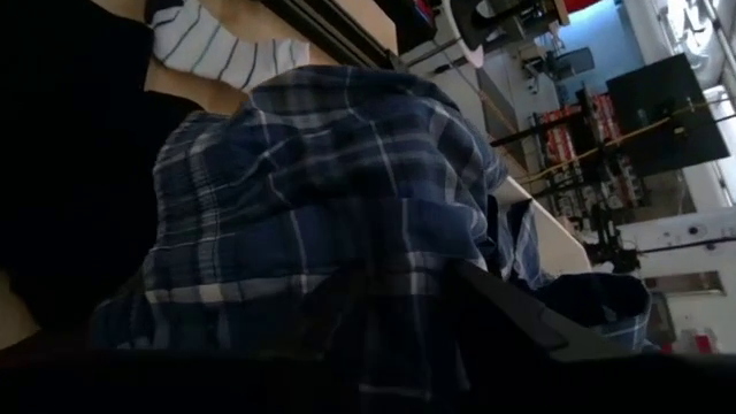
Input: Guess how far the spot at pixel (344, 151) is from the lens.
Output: Looks like 11.8 cm.
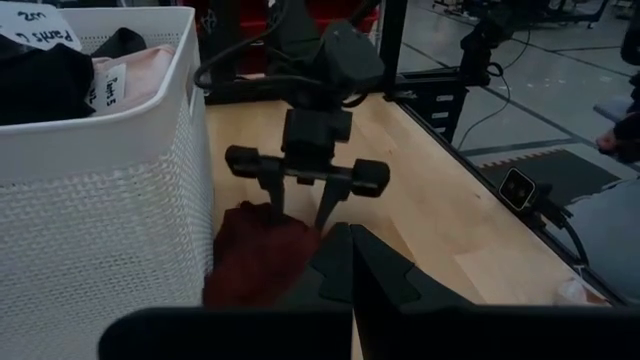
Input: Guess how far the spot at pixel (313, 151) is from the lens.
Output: Looks like 33.9 cm.
